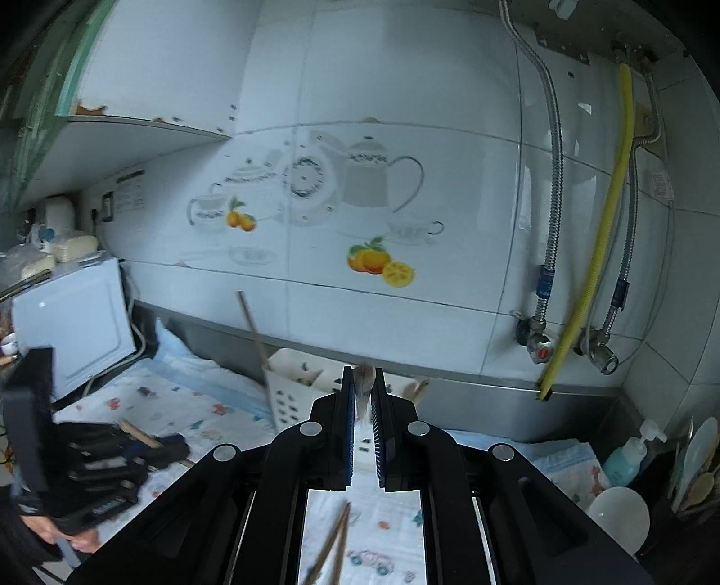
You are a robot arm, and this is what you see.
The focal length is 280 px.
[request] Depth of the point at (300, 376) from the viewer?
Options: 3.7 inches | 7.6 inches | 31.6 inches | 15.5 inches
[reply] 15.5 inches
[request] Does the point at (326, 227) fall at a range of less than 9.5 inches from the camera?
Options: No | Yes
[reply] No
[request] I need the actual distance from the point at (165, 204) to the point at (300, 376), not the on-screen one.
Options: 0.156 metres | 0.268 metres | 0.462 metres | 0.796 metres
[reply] 0.462 metres
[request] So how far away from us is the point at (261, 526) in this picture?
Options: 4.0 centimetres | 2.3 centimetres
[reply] 4.0 centimetres
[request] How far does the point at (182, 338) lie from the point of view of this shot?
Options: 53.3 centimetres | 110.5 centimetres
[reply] 53.3 centimetres
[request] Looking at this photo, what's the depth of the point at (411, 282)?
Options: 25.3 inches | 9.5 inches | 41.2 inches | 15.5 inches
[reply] 15.5 inches
